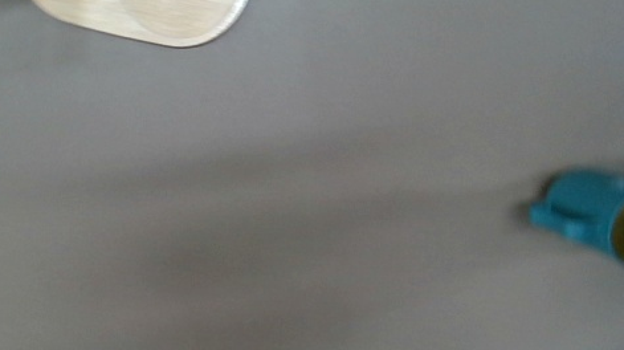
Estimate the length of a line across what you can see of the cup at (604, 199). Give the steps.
Real size ≈ 7.9 cm
Edges: (593, 249), (612, 171)
Apparent size = √((612 − 593)² + (249 − 171)²) = 80 px
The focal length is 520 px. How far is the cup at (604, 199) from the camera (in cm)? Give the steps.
Depth = focal length × real size / apparent size = 520 × 7.9 / 80 = 51.4 cm
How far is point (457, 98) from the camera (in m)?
0.52
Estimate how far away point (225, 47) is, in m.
0.49
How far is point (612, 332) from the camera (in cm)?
62.2
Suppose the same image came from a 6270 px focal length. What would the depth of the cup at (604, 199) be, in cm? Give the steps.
Depth = focal length × real size / apparent size = 6270 × 7.9 / 80 = 619.2 cm
